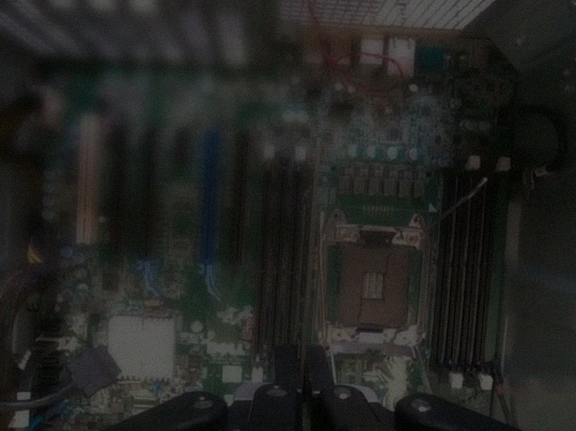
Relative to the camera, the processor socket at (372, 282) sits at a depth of 0.315 meters.
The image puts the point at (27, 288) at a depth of 0.228 meters.
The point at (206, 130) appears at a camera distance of 0.299 meters.
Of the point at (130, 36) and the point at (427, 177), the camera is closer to the point at (130, 36).
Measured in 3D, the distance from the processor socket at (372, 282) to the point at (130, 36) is 0.220 meters.
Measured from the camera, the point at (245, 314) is 0.310 meters away.
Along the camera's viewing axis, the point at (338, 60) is 0.268 meters out.
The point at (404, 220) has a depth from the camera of 0.317 meters.
